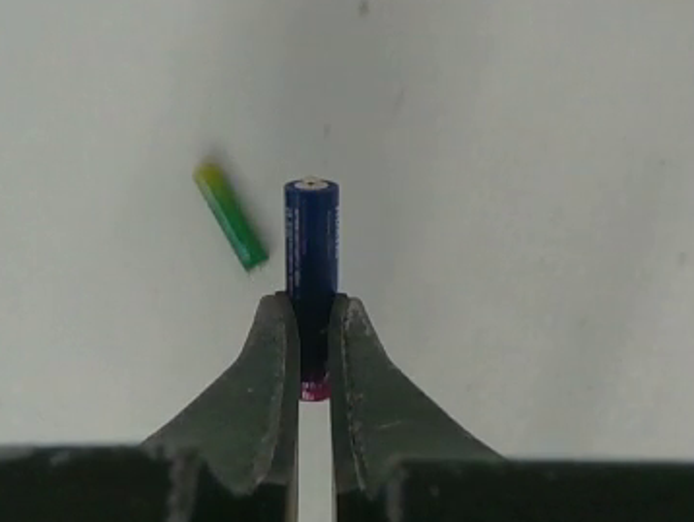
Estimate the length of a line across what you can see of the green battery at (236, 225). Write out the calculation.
True size ≈ 4.5 cm
Opposite edges: (202, 163), (257, 264)
Size in pixels = √((257 - 202)² + (264 - 163)²) = 115 px
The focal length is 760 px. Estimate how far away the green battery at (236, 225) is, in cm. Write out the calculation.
Depth = focal length × true size / size in pixels = 760 × 4.5 / 115 = 29.7 cm
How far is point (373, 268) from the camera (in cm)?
28.8
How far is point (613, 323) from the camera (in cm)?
27.2
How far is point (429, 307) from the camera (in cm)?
28.4
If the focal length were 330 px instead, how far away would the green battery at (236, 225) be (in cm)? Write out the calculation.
Depth = focal length × true size / size in pixels = 330 × 4.5 / 115 = 12.9 cm
